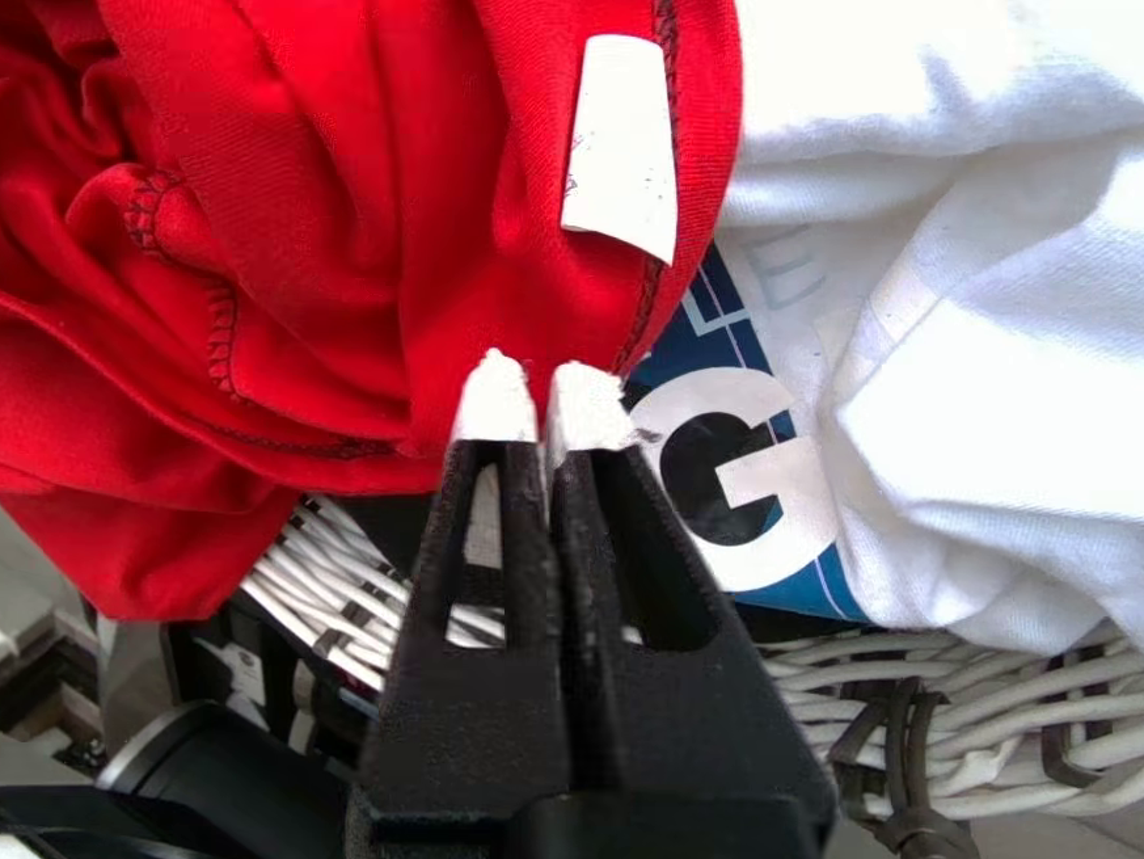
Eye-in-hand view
Q1. In camera-relative terms, what left/right, up/down and forward/back movement carries the red garment seen at [122, 192] to the position of the white cloth seen at [1013, 196]?
a) right: 13.2 cm, down: 1.6 cm, back: 6.1 cm b) left: 13.2 cm, down: 1.6 cm, back: 6.1 cm
A1. a

Q2. The spot occupied by the white cloth seen at [1013, 196] is where the white label seen at [623, 182] needs to end up; what move in the camera's left/right, up/down and forward/back directions gets it there?
a) left: 4.5 cm, down: 0.5 cm, back: 1.3 cm b) right: 4.5 cm, down: 0.5 cm, back: 1.3 cm
A2. b

Q3. Is the white label narrow enough to grasp if the fingers open to 3 cm?
a) No b) Yes
A3. b

